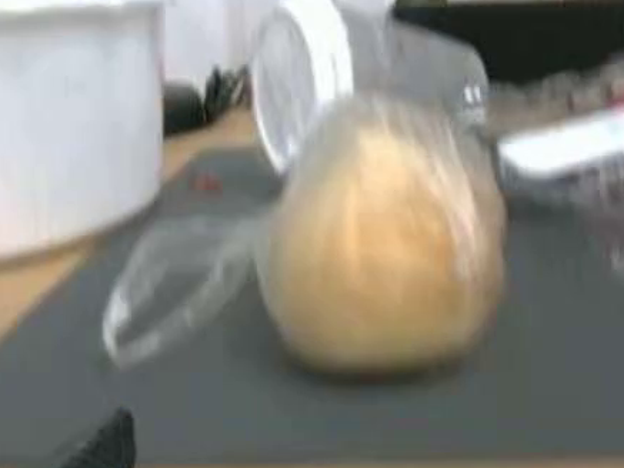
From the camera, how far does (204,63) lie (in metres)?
0.80

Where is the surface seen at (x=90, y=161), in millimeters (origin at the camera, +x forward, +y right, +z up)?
(366, -111, 26)

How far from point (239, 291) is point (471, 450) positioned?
13.6cm

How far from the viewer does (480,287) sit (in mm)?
216

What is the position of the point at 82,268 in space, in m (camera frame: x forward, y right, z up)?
(0.341, -0.109, -0.014)

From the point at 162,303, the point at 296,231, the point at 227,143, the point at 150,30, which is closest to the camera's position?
the point at 296,231

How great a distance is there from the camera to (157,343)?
0.837ft

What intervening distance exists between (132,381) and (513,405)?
4.93 inches

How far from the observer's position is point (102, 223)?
379 millimetres

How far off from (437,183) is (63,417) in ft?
0.42

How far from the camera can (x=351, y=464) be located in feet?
0.60

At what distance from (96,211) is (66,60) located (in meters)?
0.06

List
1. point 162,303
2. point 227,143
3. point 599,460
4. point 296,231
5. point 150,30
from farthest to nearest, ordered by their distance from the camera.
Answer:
point 227,143, point 150,30, point 162,303, point 296,231, point 599,460

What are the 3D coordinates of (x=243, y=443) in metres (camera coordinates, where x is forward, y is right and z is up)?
(0.197, -0.019, -0.045)

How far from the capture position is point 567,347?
234 mm

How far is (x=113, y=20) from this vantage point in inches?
14.04

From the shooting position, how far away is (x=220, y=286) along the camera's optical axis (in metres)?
0.29

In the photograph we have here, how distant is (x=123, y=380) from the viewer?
0.24 m

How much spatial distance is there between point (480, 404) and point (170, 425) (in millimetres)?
94

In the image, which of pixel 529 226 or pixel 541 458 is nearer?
pixel 541 458

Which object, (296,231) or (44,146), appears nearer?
(296,231)

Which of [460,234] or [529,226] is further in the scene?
[529,226]

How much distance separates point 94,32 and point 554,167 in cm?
23.1
